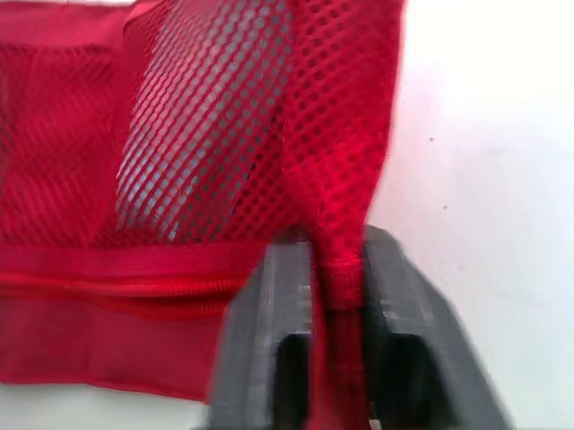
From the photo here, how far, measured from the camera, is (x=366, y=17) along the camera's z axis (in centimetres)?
8.9

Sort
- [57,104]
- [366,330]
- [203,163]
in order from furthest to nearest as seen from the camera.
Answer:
[57,104], [203,163], [366,330]

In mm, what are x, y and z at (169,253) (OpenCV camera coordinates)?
(-40, 13, 118)

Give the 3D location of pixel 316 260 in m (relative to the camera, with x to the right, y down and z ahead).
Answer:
(0.006, 0.010, 0.074)

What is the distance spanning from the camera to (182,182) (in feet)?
0.387

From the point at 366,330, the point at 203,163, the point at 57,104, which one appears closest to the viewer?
the point at 366,330

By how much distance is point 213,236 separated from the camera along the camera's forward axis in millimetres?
116

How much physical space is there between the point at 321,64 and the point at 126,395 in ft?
0.481

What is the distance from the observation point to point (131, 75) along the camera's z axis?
0.144 meters

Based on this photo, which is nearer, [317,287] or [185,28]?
[317,287]

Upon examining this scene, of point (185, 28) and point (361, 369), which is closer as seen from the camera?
point (361, 369)

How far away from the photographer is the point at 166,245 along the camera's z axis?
12.0 cm

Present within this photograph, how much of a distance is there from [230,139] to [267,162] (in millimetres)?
15

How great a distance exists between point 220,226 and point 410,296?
0.069 m

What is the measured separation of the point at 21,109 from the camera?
16.0 cm

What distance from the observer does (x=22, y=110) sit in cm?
15.9

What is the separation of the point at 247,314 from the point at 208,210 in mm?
61

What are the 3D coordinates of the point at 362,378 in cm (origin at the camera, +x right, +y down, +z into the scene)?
(1.5, 3.2, 6.8)

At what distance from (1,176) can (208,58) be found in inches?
4.37

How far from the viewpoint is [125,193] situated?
0.127m

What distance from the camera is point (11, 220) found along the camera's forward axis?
14.5 centimetres

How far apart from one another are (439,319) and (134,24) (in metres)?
0.169
